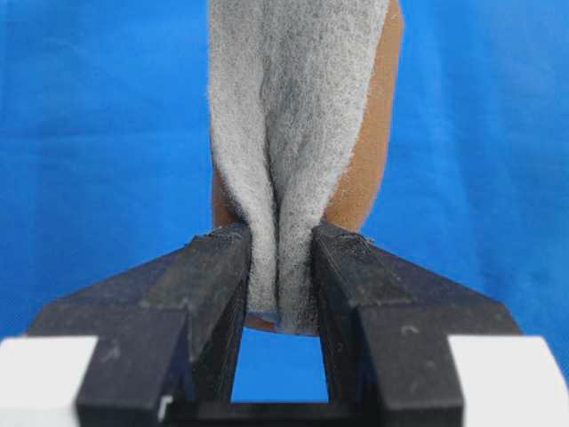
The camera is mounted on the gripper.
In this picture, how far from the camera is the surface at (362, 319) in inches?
3.4 inches
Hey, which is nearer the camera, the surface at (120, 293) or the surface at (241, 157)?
the surface at (120, 293)
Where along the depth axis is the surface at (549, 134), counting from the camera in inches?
12.7 inches
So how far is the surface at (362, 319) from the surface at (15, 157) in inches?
12.4 inches
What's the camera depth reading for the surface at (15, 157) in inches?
13.6 inches
